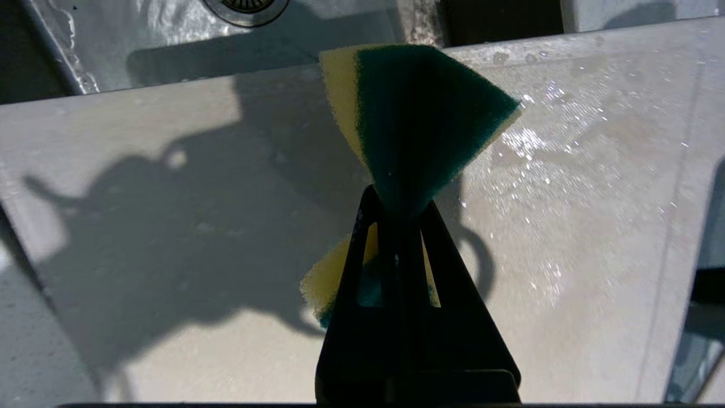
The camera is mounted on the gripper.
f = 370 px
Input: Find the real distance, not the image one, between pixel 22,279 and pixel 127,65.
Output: 0.297 meters
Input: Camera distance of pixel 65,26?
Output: 0.432 meters
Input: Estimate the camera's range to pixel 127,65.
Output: 0.458 meters
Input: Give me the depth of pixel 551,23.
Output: 0.362 meters
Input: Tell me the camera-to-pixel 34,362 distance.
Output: 0.296 meters
